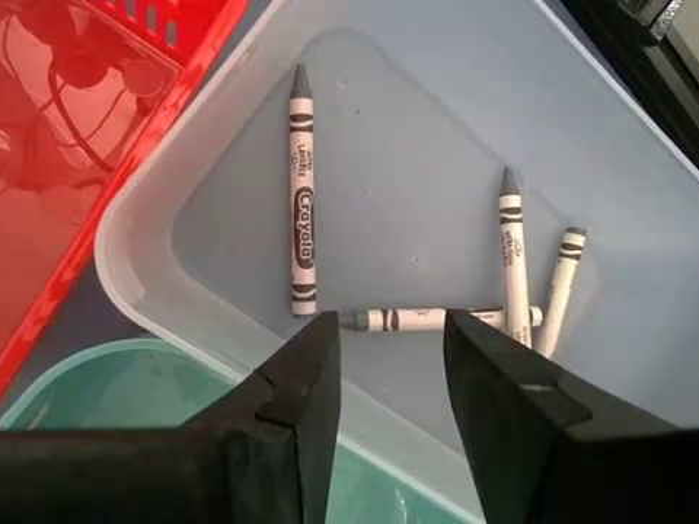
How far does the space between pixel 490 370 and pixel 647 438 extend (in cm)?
3.4

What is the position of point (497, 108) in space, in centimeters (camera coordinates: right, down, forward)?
(5.5, -5.7, 17.5)

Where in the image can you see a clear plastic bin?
[640,219]

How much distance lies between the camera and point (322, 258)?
177 mm

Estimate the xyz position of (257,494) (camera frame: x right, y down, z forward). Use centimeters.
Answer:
(-0.9, 2.2, 4.4)

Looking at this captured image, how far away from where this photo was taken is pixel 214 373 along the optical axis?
0.168 metres

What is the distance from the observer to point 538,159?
7.30 inches

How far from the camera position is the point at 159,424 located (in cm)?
16.4

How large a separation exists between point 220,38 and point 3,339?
117 millimetres

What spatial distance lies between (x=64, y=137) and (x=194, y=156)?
4.2 centimetres

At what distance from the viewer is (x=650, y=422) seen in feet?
0.199

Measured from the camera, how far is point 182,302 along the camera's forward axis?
15.4 cm

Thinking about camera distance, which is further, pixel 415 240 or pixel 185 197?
pixel 415 240

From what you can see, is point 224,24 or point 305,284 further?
point 305,284

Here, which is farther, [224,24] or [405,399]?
[405,399]

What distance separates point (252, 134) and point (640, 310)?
17.5 centimetres

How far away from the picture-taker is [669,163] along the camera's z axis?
142 millimetres

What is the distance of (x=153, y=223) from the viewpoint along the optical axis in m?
0.147
